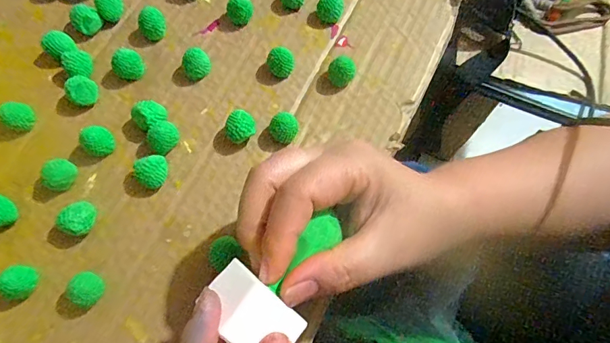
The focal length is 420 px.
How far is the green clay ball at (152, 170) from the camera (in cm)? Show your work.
Endpoints: (132, 172), (168, 172)
True size: about 2.3 cm
Size in pixels = 168 - 132 = 36 px
Depth = focal length * true size / size in pixels = 420 * 2.3 / 36 = 26.8 cm
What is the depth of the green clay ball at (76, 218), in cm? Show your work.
Endpoints: (55, 218), (96, 218)
True size: about 2.5 cm
Size in pixels = 96 - 55 = 41 px
Depth = focal length * true size / size in pixels = 420 * 2.5 / 41 = 25.6 cm
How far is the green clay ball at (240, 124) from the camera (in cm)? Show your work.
Endpoints: (239, 108), (239, 145)
True size: about 2.4 cm
Size in pixels = 145 - 108 = 37 px
Depth = focal length * true size / size in pixels = 420 * 2.4 / 37 = 27.2 cm
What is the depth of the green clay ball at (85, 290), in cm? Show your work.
Endpoints: (97, 274), (75, 305)
True size: about 2.2 cm
Size in pixels = sqrt((97 - 75)^2 + (305 - 274)^2) = 38 px
Depth = focal length * true size / size in pixels = 420 * 2.2 / 38 = 24.3 cm
